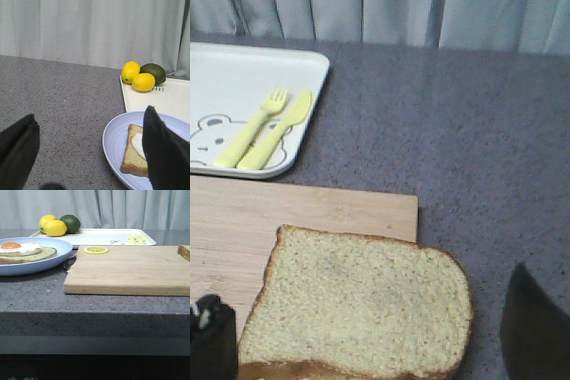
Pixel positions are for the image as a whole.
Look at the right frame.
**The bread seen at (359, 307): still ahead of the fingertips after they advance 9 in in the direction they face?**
no

